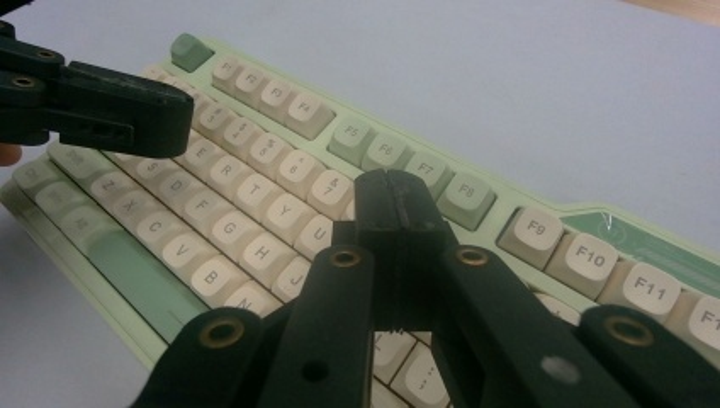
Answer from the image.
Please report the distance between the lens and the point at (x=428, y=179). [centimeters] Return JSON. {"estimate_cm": 14.6}
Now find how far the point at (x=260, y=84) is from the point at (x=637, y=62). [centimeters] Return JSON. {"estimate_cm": 22.6}
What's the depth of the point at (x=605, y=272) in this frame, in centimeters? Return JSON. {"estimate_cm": 12.1}
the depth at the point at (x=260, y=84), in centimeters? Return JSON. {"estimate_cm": 18.5}
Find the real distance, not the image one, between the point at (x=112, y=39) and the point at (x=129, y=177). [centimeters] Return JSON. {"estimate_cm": 18.2}
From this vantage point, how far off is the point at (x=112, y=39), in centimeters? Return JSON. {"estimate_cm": 28.8}
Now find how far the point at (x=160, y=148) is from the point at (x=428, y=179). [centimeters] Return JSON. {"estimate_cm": 10.2}
